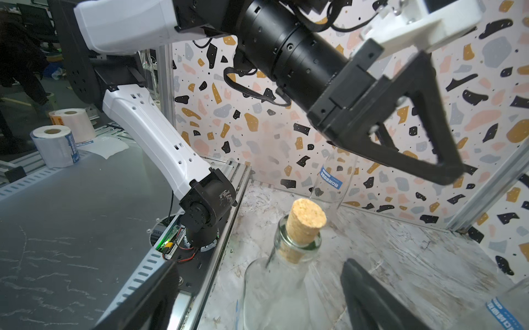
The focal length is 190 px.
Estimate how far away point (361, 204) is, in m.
0.660
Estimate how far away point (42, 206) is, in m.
0.387
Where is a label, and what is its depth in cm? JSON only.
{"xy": [331, 180], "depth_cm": 42.2}
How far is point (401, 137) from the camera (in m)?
0.545
